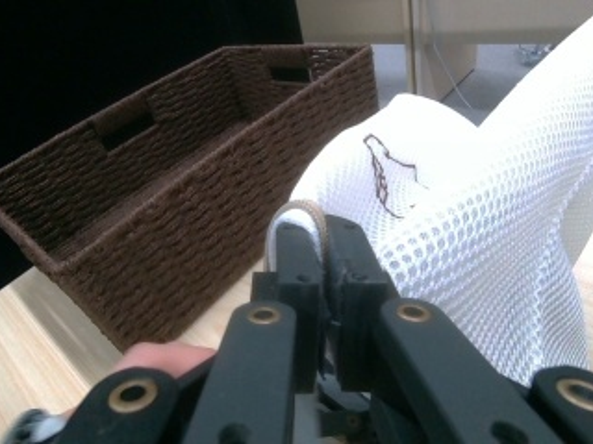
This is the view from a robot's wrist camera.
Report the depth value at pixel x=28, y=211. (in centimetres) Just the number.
43.9

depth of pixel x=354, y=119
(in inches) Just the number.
17.4

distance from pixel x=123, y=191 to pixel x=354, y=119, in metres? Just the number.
0.308

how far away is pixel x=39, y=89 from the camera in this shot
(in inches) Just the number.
27.1

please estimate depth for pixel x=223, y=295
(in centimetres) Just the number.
36.4

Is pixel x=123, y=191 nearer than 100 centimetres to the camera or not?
yep

